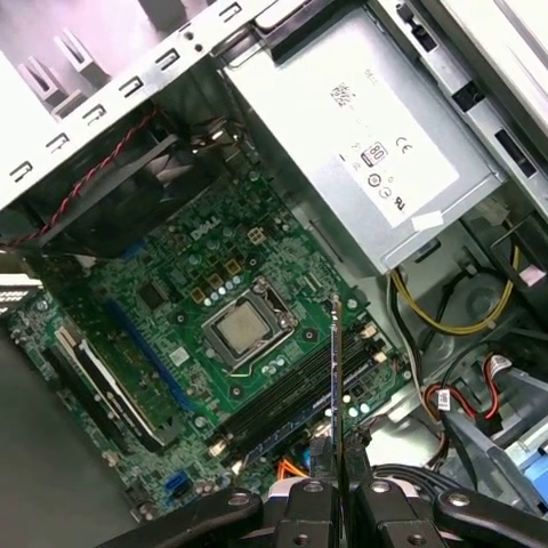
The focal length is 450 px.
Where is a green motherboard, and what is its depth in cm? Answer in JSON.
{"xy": [182, 347], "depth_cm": 36.9}
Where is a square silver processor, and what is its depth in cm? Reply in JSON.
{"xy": [256, 322], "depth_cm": 36.3}
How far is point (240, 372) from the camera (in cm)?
36.7
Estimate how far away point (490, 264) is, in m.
0.38
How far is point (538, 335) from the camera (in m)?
0.33
